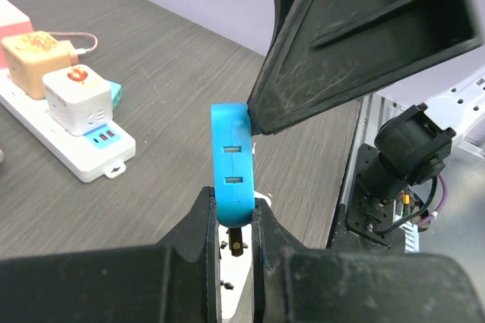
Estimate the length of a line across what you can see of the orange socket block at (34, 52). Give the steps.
Actual size ~ 7.5 cm
Edge pixels: (13, 80), (49, 35)
Size in the image = sqrt((49 - 13)**2 + (80 - 35)**2) = 58 px
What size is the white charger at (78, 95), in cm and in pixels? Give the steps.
Actual size ~ 7.9 cm
Edge pixels: (72, 66), (86, 132)
Size in the image = sqrt((86 - 72)**2 + (132 - 66)**2) = 67 px
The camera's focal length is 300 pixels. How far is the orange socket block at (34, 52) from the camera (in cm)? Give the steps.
Depth = focal length * actual size / size in the image = 300 * 7.5 / 58 = 38.8 cm
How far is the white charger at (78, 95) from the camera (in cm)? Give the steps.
Depth = focal length * actual size / size in the image = 300 * 7.9 / 67 = 35.4 cm
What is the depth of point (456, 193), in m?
0.55
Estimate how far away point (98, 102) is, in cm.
35.7
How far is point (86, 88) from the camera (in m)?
0.34
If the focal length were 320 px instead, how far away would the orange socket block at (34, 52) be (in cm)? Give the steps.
Depth = focal length * actual size / size in the image = 320 * 7.5 / 58 = 41.4 cm
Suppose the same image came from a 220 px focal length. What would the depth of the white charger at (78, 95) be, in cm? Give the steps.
Depth = focal length * actual size / size in the image = 220 * 7.9 / 67 = 25.9 cm
